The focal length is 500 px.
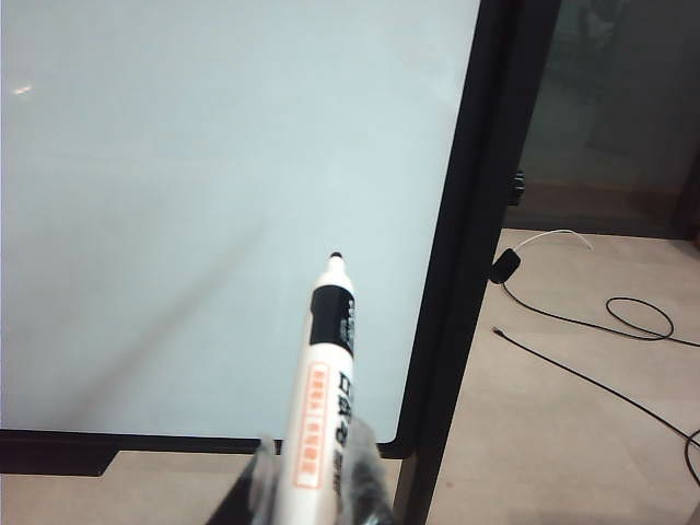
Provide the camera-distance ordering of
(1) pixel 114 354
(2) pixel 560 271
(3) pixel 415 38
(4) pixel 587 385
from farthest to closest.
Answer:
(2) pixel 560 271 > (4) pixel 587 385 > (1) pixel 114 354 > (3) pixel 415 38

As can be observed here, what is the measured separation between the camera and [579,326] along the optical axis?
1.810 m

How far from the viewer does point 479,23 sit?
25.4cm

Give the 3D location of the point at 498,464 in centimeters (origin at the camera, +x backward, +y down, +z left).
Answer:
(-121.3, 49.4, -34.5)

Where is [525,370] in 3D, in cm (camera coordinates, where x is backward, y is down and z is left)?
(-154.7, 33.9, -52.5)

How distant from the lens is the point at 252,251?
1.017 feet

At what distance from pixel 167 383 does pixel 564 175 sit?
234.3 centimetres

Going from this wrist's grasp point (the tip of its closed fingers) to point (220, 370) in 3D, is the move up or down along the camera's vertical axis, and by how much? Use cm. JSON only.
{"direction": "down", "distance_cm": 3.9}

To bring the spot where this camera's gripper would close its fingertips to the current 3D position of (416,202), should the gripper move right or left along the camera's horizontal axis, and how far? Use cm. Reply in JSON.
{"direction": "right", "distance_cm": 4.5}

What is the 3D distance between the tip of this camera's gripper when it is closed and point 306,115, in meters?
0.215

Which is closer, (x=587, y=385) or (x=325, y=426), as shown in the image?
(x=325, y=426)

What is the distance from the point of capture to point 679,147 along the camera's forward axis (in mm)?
2306

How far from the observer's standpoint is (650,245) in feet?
8.275

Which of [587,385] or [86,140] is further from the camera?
[587,385]

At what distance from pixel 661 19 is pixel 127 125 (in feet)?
7.985

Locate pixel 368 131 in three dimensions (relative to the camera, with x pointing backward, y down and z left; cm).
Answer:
(-28.0, -7.3, -0.7)

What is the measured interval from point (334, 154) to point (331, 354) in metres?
0.186

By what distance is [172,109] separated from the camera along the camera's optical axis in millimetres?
270

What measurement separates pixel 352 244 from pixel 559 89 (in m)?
2.185

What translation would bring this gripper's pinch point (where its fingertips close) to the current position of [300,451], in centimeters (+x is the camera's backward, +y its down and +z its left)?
(0.0, -0.1, 0.2)

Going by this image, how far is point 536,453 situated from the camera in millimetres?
1255

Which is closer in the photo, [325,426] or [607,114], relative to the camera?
[325,426]

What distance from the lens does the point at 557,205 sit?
2.427 m

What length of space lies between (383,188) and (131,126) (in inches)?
5.67

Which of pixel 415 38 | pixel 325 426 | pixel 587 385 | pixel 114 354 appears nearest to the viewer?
pixel 325 426

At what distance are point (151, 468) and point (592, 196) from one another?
2189mm

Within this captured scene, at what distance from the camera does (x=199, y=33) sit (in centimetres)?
25.4
